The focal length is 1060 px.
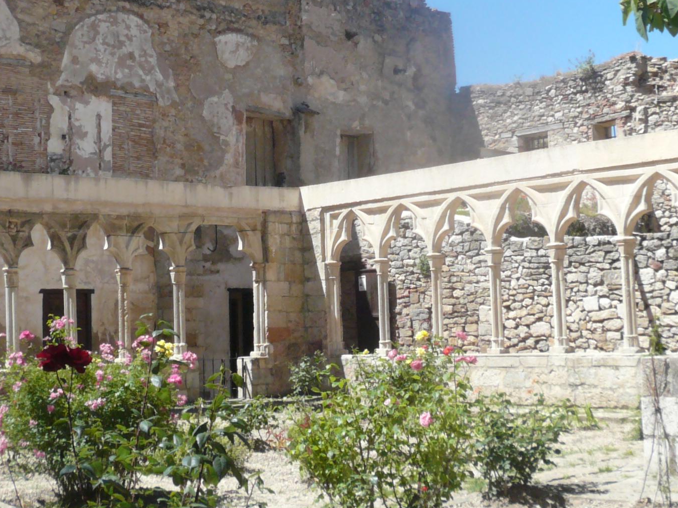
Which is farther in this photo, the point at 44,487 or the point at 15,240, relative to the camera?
the point at 15,240

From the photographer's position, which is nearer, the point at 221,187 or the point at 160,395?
the point at 160,395

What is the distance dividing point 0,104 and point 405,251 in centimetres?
663

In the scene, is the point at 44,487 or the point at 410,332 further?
the point at 410,332

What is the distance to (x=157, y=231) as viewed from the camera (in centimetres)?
1177

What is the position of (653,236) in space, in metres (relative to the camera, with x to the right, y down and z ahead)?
(4.06, -0.23, 13.80)

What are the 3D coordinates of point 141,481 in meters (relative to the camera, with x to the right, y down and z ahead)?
(-1.30, 1.49, 6.97)

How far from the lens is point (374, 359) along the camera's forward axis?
314 inches

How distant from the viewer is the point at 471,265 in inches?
633

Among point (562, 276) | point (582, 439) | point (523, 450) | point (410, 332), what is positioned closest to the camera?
point (523, 450)

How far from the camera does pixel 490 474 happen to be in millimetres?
6400

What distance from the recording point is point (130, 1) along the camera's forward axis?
1679 cm

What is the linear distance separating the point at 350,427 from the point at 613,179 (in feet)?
18.5

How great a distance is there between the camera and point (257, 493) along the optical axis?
689cm

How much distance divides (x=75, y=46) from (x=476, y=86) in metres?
8.31

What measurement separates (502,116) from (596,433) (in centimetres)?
1224

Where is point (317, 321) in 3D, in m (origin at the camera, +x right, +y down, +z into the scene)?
(-0.26, 0.81, 12.81)

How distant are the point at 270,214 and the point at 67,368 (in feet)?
24.7

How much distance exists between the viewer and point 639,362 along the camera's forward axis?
6.28 metres

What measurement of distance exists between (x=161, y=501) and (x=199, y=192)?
6179 millimetres

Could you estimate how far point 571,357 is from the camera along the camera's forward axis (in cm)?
1032

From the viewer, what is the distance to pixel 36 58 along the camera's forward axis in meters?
15.8

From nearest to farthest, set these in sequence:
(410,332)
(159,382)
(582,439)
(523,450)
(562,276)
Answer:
(159,382)
(523,450)
(582,439)
(562,276)
(410,332)
